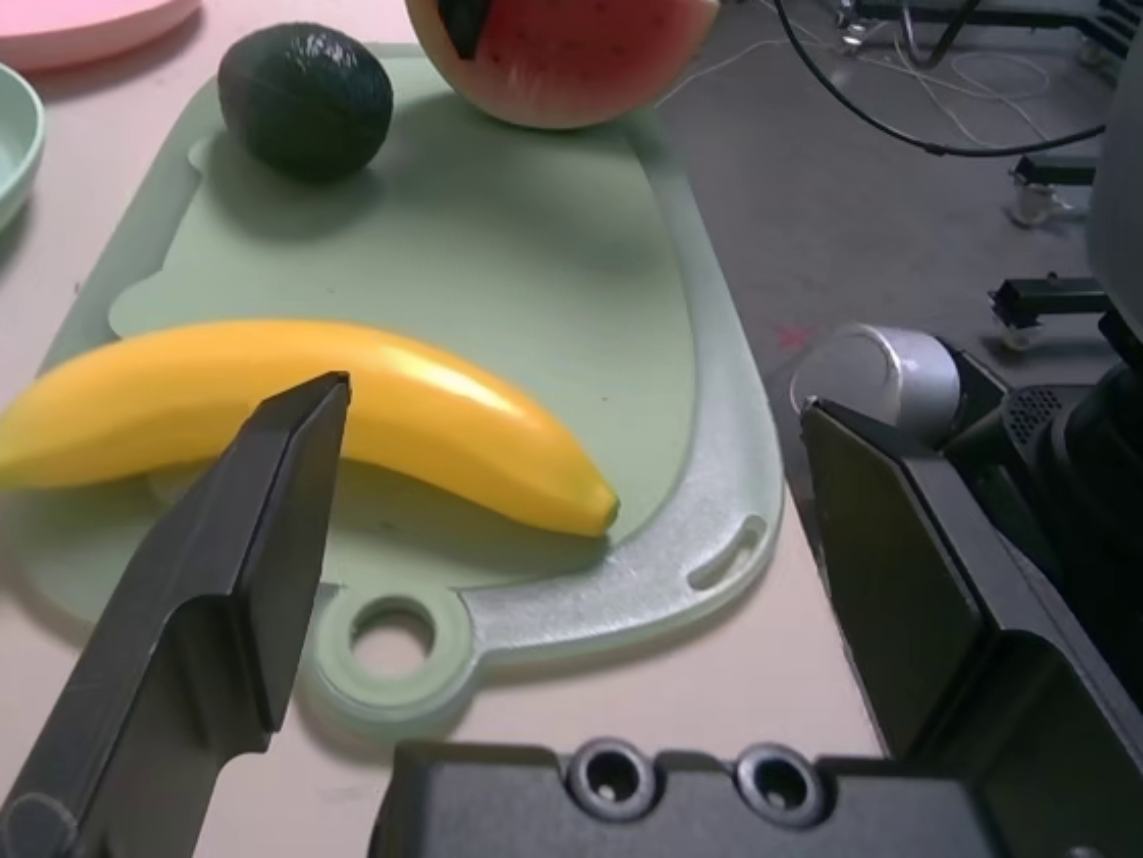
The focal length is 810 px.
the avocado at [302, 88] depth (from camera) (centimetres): 27
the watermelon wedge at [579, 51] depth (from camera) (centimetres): 31
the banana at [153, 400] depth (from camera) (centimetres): 18
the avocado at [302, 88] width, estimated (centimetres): 6
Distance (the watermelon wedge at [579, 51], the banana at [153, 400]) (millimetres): 212
